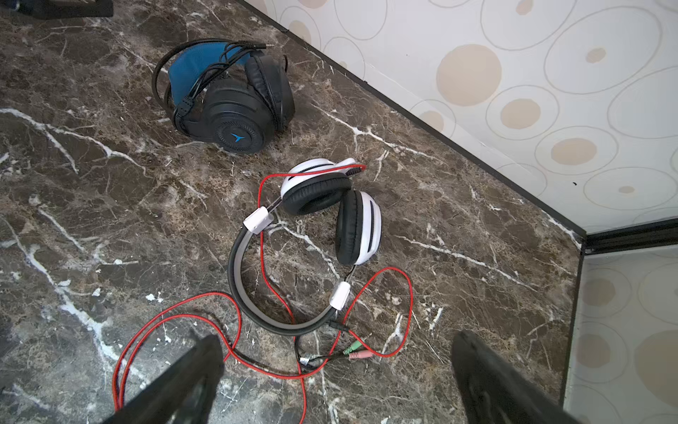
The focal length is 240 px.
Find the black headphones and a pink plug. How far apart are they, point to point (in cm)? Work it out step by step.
Black headphones: pixel (248, 111), depth ~ 32.1 cm
Pink plug: pixel (363, 354), depth ~ 33.7 cm
Gap across the image ~ 35.4 cm
Depth gap = 33.7 - 32.1 = 1.6 cm
Straight-line distance = sqrt(gap across the image**2 + depth gap**2) = sqrt(35.4**2 + 1.6**2) = 35.4 cm
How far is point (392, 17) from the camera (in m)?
0.407
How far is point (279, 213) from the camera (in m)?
0.380
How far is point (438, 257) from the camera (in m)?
0.410
